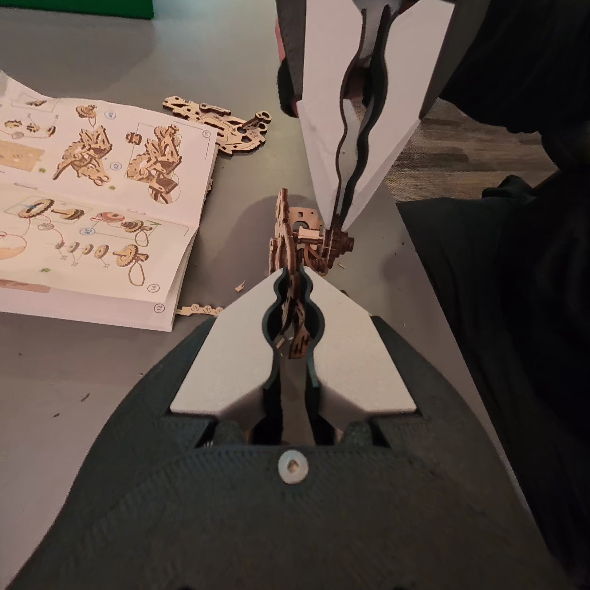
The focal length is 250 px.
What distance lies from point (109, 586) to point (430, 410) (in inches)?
2.71

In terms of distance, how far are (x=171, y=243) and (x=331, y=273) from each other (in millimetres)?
132

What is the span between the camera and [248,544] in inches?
1.57

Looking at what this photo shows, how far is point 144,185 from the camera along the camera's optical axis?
0.19 m

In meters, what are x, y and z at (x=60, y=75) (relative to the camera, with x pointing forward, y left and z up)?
(0.213, 0.202, 0.189)

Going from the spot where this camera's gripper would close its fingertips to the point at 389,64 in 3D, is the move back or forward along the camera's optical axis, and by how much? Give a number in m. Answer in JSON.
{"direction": "back", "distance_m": 0.040}

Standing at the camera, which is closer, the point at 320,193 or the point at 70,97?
the point at 320,193

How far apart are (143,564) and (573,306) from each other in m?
0.30

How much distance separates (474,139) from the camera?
68.47 inches

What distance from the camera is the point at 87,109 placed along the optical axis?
0.19 metres

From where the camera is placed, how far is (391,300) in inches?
9.27

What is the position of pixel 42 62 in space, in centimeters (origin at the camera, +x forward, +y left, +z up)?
(21.2, 21.6, 19.8)

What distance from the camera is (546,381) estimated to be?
0.796 feet

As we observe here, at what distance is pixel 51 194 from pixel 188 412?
0.21m

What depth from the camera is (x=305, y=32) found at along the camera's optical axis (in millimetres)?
108

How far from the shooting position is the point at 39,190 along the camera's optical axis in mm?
176

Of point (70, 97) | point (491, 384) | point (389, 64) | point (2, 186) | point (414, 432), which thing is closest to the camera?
point (414, 432)

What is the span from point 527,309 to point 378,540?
0.992 ft

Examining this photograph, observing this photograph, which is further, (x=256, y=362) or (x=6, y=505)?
(x=6, y=505)

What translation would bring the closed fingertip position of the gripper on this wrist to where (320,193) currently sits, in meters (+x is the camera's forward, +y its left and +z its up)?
(-0.013, -0.014, 0.041)

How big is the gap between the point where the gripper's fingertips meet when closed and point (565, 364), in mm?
261

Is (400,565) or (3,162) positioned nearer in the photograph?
(400,565)

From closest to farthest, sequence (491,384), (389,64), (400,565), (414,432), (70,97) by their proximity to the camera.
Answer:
1. (400,565)
2. (414,432)
3. (389,64)
4. (70,97)
5. (491,384)

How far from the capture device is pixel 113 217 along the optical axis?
0.18 m

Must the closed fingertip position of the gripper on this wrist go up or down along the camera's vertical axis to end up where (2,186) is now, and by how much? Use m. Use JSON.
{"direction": "up", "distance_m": 0.059}

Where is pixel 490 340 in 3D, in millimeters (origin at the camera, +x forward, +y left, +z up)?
(288, -227, -53)

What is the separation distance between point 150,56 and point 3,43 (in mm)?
111
